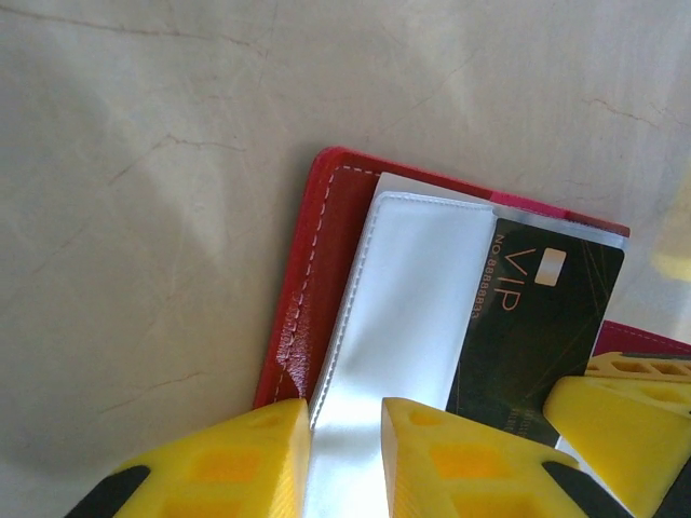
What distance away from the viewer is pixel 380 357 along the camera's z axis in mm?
98

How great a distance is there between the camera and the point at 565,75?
0.122 meters

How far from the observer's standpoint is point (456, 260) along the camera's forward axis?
10.3 cm

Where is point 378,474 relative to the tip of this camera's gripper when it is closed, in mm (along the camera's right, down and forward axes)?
(9, 21, 18)

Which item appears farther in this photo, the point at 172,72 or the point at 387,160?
the point at 387,160

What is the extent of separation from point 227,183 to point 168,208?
1.0cm

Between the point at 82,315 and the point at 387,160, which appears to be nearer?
the point at 82,315

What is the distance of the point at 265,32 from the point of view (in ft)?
0.219

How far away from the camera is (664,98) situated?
0.170 m

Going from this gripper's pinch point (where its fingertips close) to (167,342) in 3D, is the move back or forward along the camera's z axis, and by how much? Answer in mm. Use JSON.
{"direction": "back", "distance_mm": 21}

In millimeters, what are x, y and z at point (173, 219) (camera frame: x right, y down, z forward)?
(-26, -6, 67)

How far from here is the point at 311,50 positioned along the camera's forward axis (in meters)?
0.072

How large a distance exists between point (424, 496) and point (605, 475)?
0.333ft

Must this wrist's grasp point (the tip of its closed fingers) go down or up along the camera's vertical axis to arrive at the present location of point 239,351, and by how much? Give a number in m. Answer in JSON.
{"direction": "up", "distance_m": 0.018}

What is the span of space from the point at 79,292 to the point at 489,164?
0.097 m

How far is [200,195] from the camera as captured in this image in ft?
0.224

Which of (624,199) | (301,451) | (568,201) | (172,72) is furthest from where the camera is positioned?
(624,199)

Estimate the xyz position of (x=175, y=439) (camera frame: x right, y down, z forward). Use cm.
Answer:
(-3.1, 3.3, 7.8)

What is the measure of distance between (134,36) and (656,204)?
23.1cm

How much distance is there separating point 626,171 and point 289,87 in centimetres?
15.6

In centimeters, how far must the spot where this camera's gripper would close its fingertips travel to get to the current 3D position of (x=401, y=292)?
3.1

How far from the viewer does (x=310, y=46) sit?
2.84 inches

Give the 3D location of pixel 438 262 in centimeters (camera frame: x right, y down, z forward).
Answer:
(2.3, 0.1, 10.0)

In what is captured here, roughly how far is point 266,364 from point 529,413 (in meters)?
0.096

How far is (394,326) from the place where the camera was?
0.319 ft

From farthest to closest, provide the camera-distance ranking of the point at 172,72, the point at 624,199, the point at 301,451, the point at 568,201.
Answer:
the point at 624,199 > the point at 568,201 > the point at 301,451 > the point at 172,72
